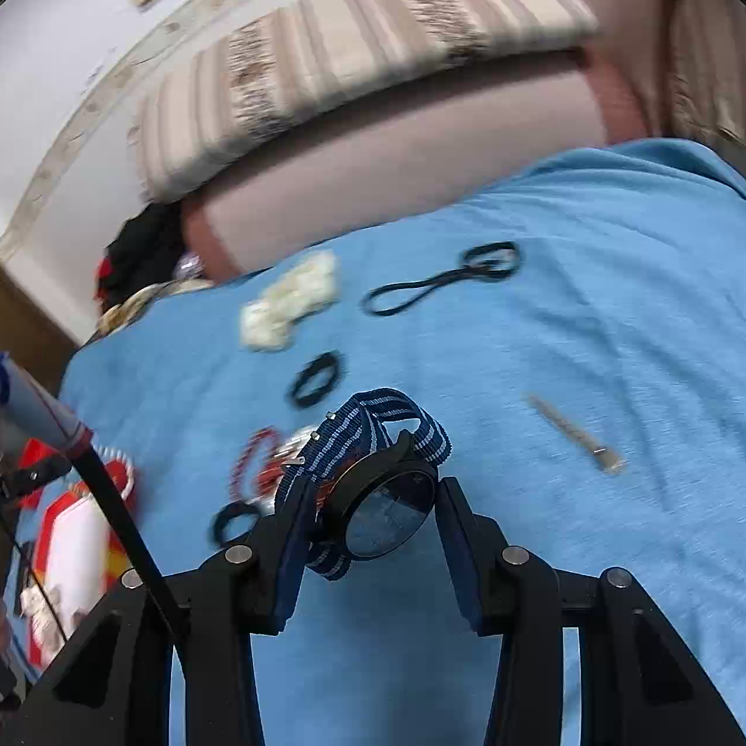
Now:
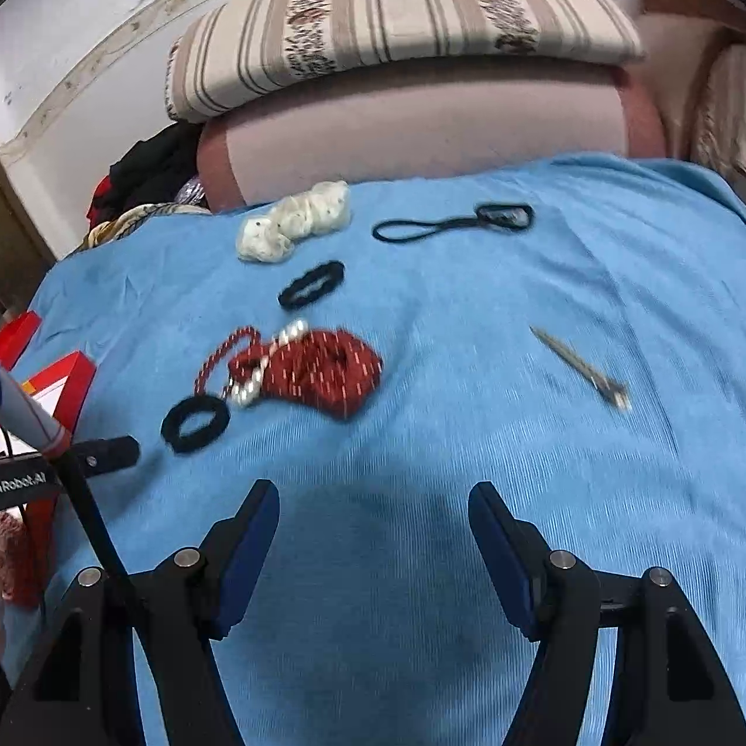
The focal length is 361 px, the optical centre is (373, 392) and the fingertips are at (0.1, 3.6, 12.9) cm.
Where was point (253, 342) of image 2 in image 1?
[274, 442]
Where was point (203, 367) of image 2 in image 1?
[234, 472]
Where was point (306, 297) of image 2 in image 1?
[312, 395]
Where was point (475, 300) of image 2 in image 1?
[470, 374]
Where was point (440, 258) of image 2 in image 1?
[433, 327]
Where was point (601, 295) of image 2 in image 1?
[593, 344]
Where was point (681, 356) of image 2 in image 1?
[678, 403]
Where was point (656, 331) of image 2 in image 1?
[651, 379]
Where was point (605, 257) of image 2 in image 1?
[596, 294]
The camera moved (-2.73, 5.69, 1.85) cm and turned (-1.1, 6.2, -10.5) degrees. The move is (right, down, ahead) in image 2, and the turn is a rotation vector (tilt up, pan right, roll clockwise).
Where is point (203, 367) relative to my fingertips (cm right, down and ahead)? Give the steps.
Same point in image 1: (234, 472)
Lens distortion: too large to triangulate
Depth by eye ~ 25.7 cm
Right of the camera ~ -13.1 cm
Down from the camera ~ -1.9 cm
From the fingertips = (right, down, depth) - fingertips = (-13.1, -1.9, 25.7) - (0.1, 3.6, 12.9) = (-13.2, -5.5, 12.8) cm
Between the fingers? no
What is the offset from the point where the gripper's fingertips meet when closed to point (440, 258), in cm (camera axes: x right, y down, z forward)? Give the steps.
Same point in image 1: (433, 327)
Lens distortion: too large to triangulate
Depth by eye ~ 27.5 cm
Right of the camera ~ 5.5 cm
Down from the camera ~ -10.9 cm
From the fingertips = (right, down, depth) - fingertips = (5.5, -10.9, 27.5) - (0.1, 3.6, 12.9) = (5.4, -14.5, 14.6) cm
Between the fingers? no
